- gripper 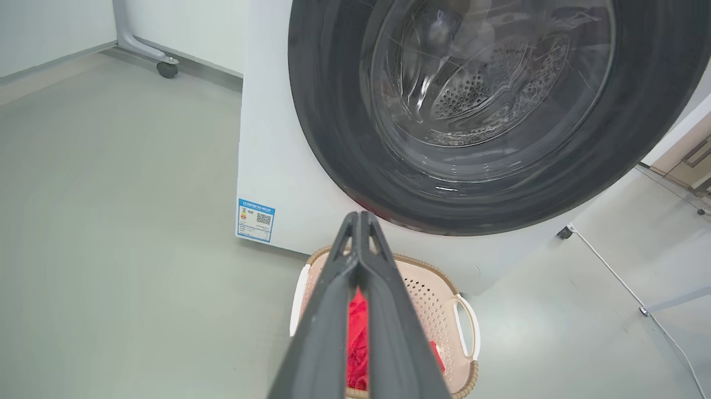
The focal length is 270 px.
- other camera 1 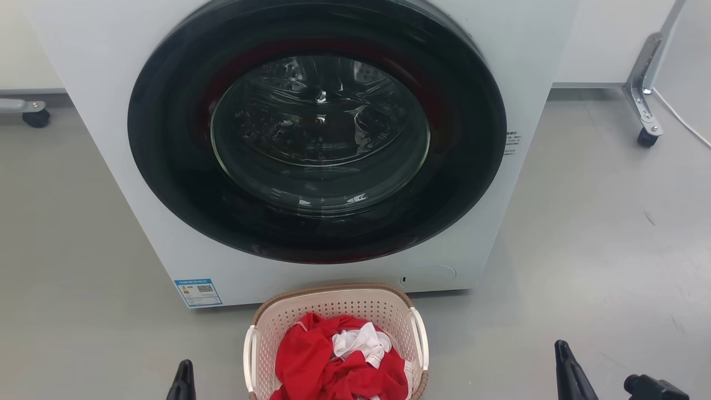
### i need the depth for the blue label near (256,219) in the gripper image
0.557 m

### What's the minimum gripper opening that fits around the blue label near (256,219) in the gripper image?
0.074 m

